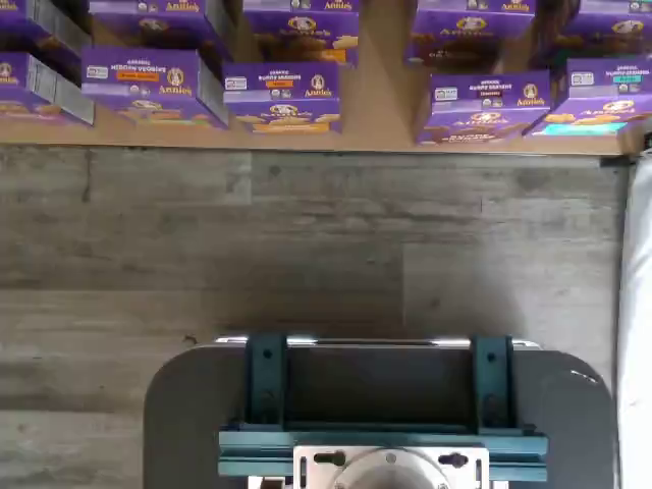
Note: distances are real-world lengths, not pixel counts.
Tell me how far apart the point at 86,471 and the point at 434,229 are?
70.0cm

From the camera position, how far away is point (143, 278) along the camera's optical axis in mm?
1012

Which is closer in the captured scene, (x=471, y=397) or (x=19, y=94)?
(x=471, y=397)

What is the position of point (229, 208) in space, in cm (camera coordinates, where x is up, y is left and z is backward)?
(7.7, 17.2, -100.4)

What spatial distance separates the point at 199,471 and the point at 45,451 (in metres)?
0.49

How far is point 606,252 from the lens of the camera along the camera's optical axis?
0.98m

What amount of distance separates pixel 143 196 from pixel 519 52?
623 millimetres

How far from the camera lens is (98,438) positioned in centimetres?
102.4

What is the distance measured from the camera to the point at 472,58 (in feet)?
2.80

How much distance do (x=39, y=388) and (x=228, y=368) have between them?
1.695 feet

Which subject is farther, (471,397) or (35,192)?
(35,192)

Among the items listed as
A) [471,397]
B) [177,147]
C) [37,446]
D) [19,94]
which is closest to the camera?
[471,397]

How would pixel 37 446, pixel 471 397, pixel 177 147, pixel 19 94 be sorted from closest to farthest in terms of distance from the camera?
1. pixel 471 397
2. pixel 19 94
3. pixel 177 147
4. pixel 37 446

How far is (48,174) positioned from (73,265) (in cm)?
15.4

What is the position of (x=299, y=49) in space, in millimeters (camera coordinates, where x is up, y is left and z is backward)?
(280, 48, -837)

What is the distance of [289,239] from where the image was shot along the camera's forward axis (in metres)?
1.00

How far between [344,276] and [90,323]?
427 millimetres

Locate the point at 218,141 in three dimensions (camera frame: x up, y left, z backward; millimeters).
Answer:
(174, 177, -936)

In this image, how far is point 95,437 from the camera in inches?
40.32

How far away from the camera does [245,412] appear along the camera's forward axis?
649mm

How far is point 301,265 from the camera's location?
39.42 inches

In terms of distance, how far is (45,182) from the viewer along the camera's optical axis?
3.333 feet

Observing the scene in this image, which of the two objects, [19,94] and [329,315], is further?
[329,315]
